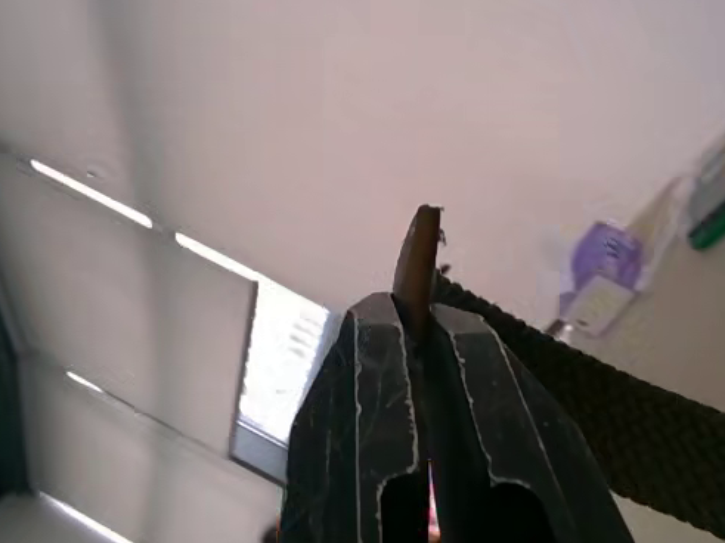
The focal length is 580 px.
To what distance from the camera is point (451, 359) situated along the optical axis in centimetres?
7.6

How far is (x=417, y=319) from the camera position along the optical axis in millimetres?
89

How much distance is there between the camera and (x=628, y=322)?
70.4 centimetres

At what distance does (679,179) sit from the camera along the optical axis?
737 millimetres

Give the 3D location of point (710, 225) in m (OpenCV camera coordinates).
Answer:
(0.348, -0.046, 0.567)

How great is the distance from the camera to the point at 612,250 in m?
0.760

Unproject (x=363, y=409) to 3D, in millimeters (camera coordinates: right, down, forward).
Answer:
(0, 15, 65)

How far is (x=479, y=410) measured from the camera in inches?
2.61

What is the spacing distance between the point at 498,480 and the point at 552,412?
0.013 meters

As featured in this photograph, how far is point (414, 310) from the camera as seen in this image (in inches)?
3.56

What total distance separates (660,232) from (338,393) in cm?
75.8

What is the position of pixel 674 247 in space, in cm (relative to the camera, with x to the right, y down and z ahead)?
(36.7, -2.8, 67.2)

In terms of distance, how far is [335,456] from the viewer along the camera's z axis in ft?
0.200

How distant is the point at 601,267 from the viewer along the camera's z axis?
730mm
